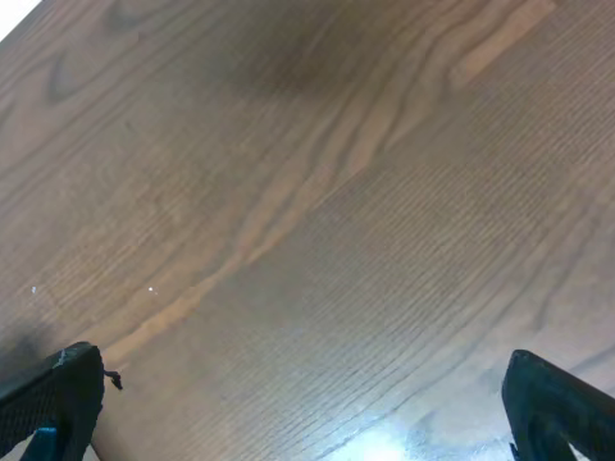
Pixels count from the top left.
Relative to the camera, pixel (423, 255) sits at a depth of 33 centimetres.
The distance from the camera to pixel (467, 396) is 32 centimetres.
The real-world distance between pixel (405, 71) and pixel (467, 396) is approximately 26 centimetres.
Pixel (528, 202) is at a depth of 32 centimetres.
Pixel (465, 283) has a depth from the camera of 32 centimetres.
